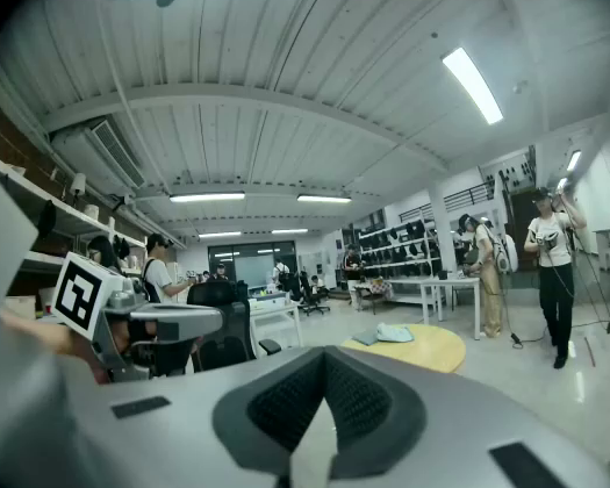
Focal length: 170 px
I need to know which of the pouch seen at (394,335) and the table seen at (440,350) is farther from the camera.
The pouch

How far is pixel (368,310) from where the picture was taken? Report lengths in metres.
3.788 metres

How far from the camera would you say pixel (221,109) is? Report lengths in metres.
1.607 metres

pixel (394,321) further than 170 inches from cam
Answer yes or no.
No

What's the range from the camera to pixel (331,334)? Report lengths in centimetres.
278.3 centimetres

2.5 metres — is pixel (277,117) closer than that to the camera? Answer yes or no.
Yes

